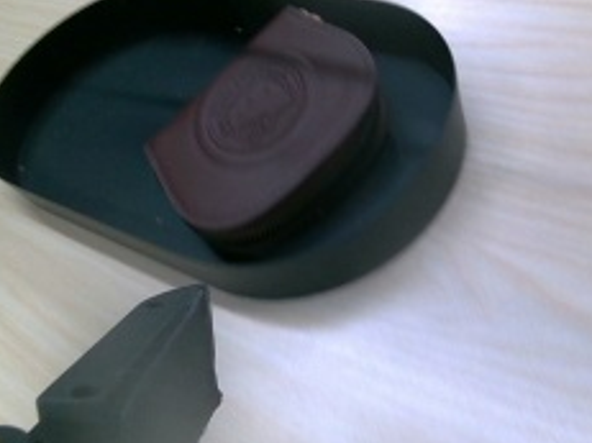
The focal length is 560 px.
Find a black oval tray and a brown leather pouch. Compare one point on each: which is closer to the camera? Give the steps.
Black oval tray: at (83, 139), depth ≈ 33.2 cm
Brown leather pouch: at (267, 116), depth ≈ 23.9 cm
Depths: 23.9 < 33.2
Closer: brown leather pouch
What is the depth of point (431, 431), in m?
0.19
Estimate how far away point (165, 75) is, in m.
0.34
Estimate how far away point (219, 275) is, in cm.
22.3
